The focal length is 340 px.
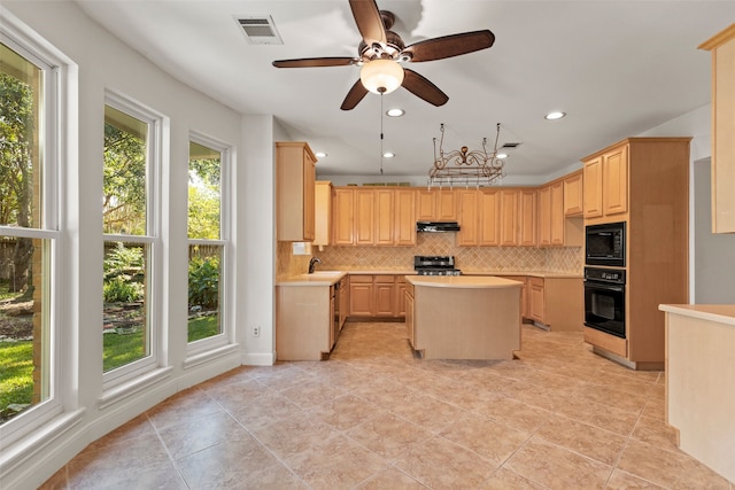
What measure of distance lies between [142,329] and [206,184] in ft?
4.58

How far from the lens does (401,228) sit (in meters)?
5.94

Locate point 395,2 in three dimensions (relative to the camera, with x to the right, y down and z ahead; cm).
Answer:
(16, -134, 187)

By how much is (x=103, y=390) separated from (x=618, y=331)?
4.60 m

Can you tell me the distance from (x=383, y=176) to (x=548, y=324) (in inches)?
144

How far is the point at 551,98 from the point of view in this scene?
3.04m

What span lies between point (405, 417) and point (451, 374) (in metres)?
1.01

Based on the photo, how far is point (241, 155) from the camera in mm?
3490

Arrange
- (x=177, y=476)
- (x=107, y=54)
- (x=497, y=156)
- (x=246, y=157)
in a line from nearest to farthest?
(x=177, y=476) → (x=107, y=54) → (x=246, y=157) → (x=497, y=156)

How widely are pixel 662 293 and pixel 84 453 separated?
4.91m

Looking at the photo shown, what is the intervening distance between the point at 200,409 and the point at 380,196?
4.26 m

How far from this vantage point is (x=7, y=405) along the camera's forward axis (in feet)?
5.57

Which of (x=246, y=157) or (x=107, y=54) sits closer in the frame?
(x=107, y=54)

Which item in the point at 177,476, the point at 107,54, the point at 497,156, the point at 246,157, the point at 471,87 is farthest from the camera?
the point at 497,156

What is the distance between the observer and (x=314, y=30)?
83.3 inches

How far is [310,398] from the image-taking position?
2.71 meters

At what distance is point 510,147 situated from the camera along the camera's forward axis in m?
4.52

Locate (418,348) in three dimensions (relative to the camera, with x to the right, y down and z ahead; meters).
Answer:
(0.56, 1.13, 3.70)

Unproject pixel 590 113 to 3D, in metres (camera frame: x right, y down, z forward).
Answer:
(2.22, -1.31, 3.36)

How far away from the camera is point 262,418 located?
2.39 m

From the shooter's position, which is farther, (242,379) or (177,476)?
(242,379)

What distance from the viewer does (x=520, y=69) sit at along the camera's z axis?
8.41 ft

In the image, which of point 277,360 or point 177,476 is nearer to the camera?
point 177,476
